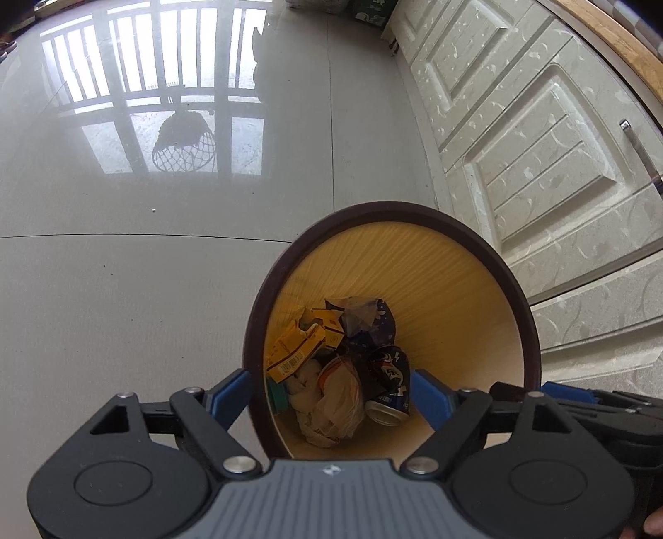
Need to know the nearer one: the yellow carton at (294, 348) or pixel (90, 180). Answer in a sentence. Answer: That's the yellow carton at (294, 348).
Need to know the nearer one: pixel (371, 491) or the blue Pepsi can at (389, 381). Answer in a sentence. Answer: That's pixel (371, 491).
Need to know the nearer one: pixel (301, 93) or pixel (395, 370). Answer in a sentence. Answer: That's pixel (395, 370).
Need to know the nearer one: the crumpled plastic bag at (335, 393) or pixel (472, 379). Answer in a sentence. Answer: That's pixel (472, 379).
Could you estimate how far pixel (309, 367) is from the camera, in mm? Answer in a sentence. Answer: Its depth is about 374 millimeters.
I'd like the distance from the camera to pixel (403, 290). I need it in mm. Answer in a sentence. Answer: It's roughly 353 millimeters from the lens.
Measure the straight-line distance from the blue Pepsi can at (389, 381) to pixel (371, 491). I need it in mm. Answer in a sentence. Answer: It comes to 327 millimeters.
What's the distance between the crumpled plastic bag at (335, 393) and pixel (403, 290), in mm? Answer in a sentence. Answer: I'd say 147 millimeters.
